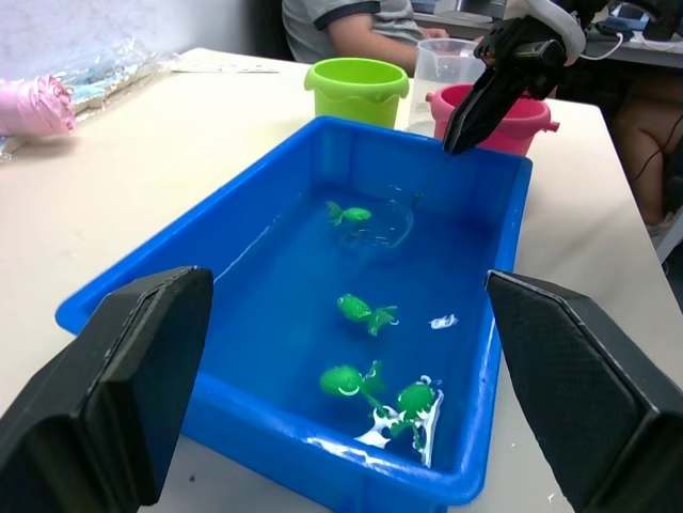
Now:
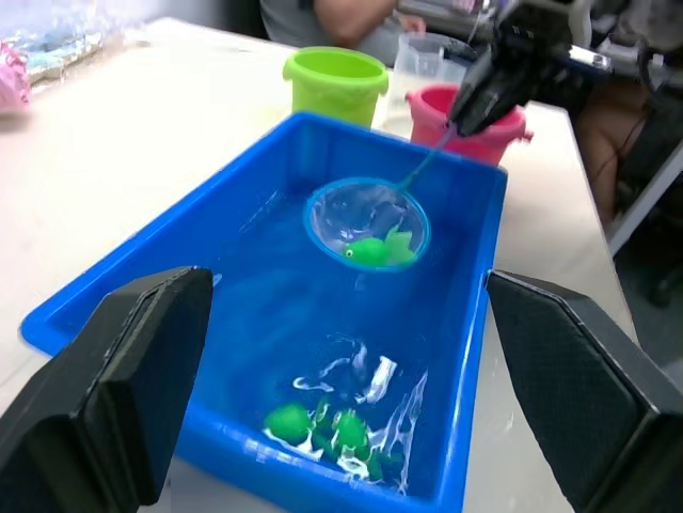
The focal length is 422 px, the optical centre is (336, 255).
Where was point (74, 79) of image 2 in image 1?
[113, 107]
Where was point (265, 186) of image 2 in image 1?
[288, 189]
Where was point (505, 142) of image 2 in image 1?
[531, 134]
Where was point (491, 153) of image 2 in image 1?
[516, 144]
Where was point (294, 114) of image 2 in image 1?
[314, 119]
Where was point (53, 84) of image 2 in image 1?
[96, 112]
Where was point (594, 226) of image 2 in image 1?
[633, 216]
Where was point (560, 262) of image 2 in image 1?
[597, 253]
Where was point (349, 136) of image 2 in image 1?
[369, 136]
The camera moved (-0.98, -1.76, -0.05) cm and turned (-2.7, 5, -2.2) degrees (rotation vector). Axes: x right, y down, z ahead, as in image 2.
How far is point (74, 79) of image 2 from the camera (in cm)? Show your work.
In image 1: (113, 107)
Lens distortion: small
Without the rotation = (113, 107) rotated by (2.7, -5, 2.2) degrees = (65, 66)
Disparity in y = 66 − 79 = -13 px
Pixels from centre = 66 − 255 = -189 px
Depth = (focal length × move down − pixels from centre × move ahead) ÷ disparity = (422 × (-1.76) − (-189) × (-0.05)) ÷ (-13) = (-742.72 − 9.45) ÷ (-13) = -752.17 ÷ (-13) = 57.9 cm
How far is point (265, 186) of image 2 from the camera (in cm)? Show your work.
In image 1: (288, 189)
Lens distortion: small
Without the rotation = (288, 189) rotated by (2.7, -5, 2.2) degrees = (253, 165)
Disparity in y = 165 − 186 = -21 px
Pixels from centre = 165 − 255 = -90 px
Depth = (focal length × move down − pixels from centre × move ahead) ÷ disparity = (422 × (-1.76) − (-90) × (-0.05)) ÷ (-21) = (-742.72 − 4.5) ÷ (-21) = -747.22 ÷ (-21) = 35.6 cm
